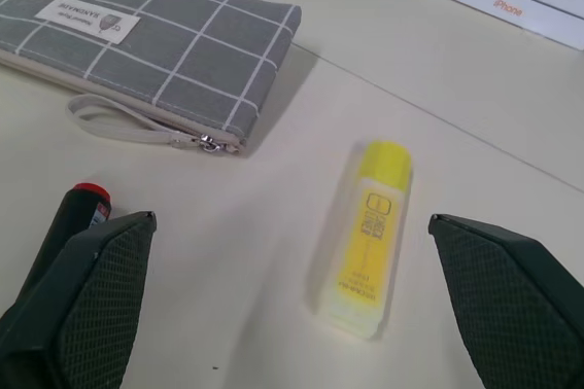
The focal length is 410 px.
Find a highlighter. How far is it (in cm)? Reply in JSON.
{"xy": [355, 289], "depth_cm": 16.7}
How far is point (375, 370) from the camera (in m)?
0.16
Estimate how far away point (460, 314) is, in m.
0.09
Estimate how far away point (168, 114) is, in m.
0.21
